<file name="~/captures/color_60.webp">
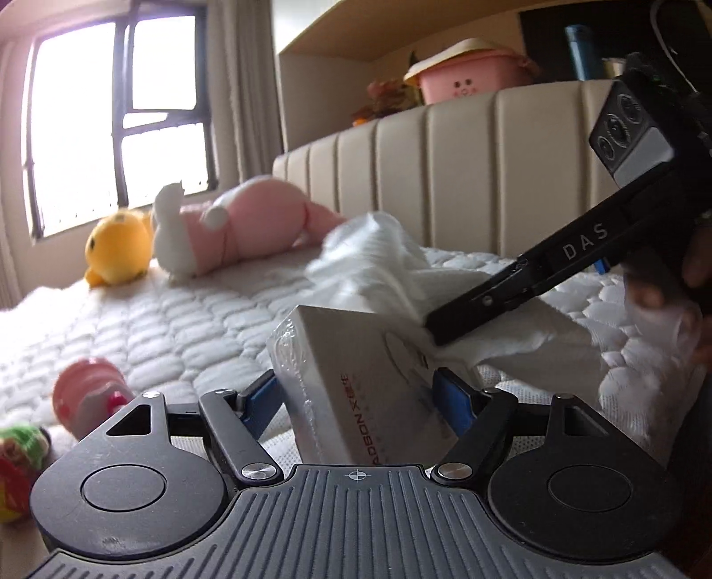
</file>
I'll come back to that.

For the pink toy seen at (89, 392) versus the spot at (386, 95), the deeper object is the spot at (386, 95).
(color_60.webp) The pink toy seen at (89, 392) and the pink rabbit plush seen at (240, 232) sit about 59 cm from each other.
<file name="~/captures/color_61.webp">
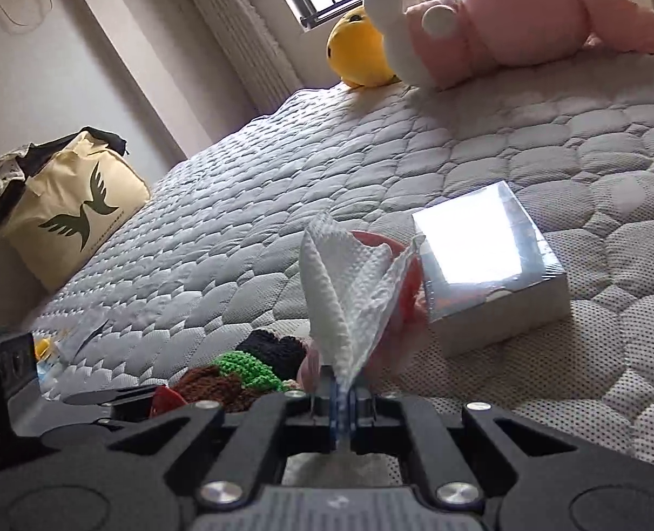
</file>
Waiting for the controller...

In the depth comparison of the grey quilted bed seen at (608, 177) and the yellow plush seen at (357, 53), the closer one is the grey quilted bed.
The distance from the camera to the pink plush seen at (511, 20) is 49 cm.
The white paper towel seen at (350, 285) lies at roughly 15 cm from the camera.
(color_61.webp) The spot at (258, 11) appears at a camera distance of 198 cm.
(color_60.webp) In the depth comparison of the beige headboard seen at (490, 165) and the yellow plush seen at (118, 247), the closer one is the beige headboard.
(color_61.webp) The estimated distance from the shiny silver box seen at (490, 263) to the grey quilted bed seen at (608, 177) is 16 cm.
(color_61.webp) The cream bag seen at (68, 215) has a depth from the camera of 108 cm.
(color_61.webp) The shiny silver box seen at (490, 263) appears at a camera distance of 22 cm.
